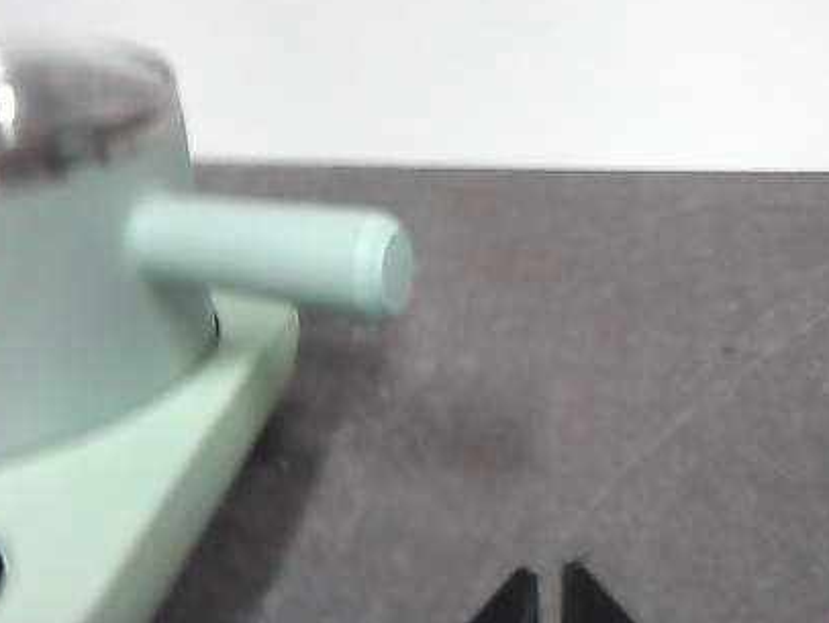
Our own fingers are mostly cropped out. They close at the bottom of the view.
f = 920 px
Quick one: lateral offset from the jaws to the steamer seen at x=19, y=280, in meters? Should be 0.149 m left.
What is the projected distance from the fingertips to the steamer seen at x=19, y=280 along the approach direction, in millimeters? Something like 150 mm.
